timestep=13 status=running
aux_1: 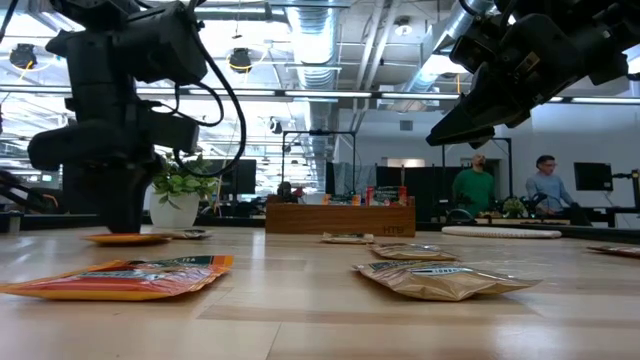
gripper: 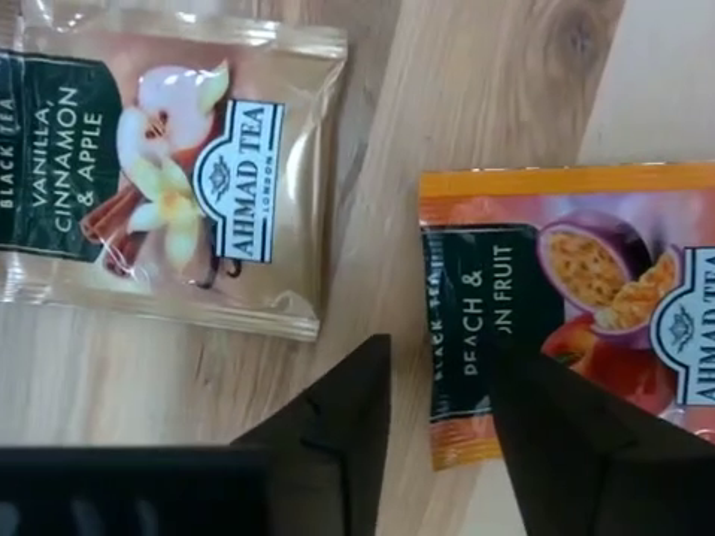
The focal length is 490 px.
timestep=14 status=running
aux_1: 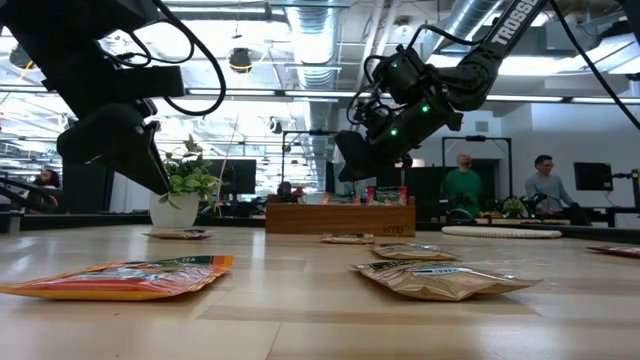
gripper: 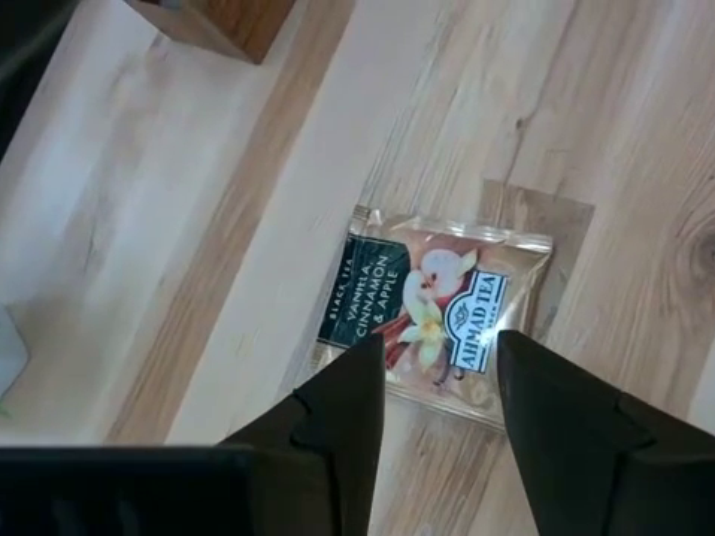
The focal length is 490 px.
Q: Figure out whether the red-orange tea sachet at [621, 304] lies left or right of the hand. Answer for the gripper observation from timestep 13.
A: right
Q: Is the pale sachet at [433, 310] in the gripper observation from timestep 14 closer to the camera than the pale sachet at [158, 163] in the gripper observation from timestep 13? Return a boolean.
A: false
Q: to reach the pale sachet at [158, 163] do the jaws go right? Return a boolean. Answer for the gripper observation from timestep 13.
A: false
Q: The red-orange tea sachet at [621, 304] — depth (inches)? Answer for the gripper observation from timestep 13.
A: 3.9
